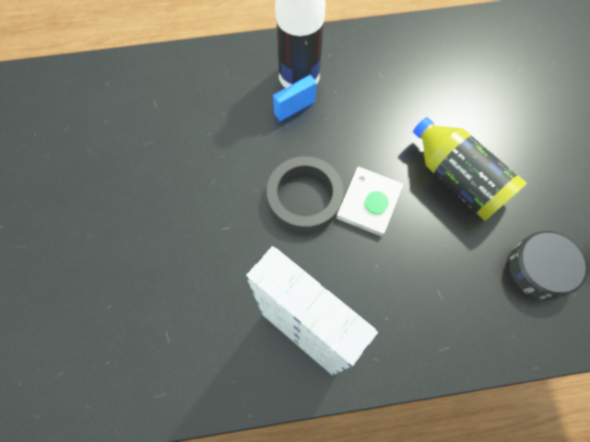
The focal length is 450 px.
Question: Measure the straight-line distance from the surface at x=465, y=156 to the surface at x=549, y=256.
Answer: 164 mm

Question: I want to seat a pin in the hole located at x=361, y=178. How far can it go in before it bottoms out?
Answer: 6 mm

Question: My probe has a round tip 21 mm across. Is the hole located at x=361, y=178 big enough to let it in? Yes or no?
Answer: no

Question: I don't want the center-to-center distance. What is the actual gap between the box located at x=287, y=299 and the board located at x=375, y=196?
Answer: 130 mm

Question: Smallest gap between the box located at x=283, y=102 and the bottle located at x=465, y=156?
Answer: 152 mm

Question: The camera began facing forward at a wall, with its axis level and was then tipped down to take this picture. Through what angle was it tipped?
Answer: 69°

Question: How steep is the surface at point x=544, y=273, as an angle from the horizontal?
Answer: 0°

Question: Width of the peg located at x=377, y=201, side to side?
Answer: 33 mm

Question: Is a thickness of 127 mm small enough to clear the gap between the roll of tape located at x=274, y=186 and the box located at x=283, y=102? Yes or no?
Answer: no

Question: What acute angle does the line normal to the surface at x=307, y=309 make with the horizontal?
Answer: 90°

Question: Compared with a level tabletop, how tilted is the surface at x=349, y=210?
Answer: 0°

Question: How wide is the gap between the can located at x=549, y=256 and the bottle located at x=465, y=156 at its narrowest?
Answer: 50 mm

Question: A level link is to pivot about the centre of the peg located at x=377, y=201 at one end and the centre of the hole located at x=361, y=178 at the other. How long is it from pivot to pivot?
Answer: 41 mm

